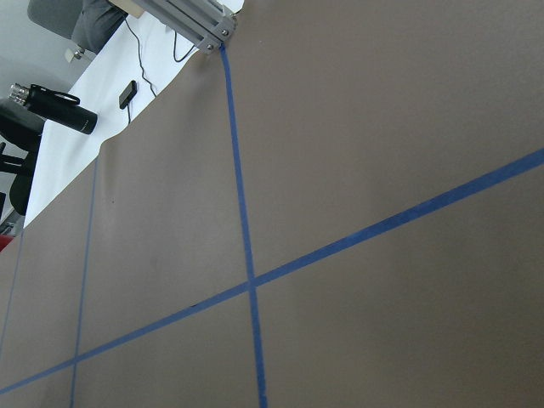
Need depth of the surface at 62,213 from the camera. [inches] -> 29.9 inches
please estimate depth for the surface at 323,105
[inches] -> 15.6 inches
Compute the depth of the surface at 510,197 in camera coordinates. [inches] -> 10.3 inches
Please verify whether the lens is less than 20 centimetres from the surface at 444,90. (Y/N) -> N
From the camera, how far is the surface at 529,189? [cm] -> 25.6 centimetres
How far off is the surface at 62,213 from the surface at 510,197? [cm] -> 75.4 centimetres
